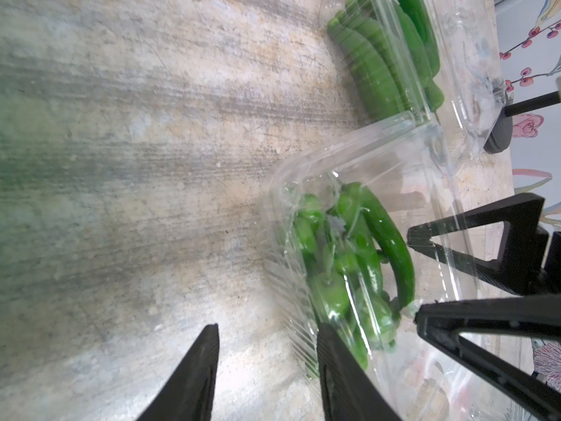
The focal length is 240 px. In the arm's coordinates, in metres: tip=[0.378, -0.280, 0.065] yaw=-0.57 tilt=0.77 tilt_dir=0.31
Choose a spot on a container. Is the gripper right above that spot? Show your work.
Container: at (432, 46)
Where the gripper would land: (222, 304)
Offset right in the picture: about 0.167 m
Offset up in the picture: about 0.189 m
Picture right, in the arm's axes = (cos(yaw), sin(yaw)) = (cos(-0.57), sin(-0.57)) = (0.842, -0.540)
Picture up, in the arm's axes = (-sin(yaw), cos(yaw)) = (0.540, 0.842)
Move = offset right * picture right + offset up * picture up = 0.167 * (0.842, -0.540) + 0.189 * (0.540, 0.842) = (0.243, 0.069) m
Target = tip + move = (0.378, -0.280) + (0.243, 0.069) = (0.621, -0.211) m
Length of the move = sqrt(0.243^2 + 0.069^2) = 0.253 m
Lined up (within 0.02 m)? 0.253 >= 0.02, so no
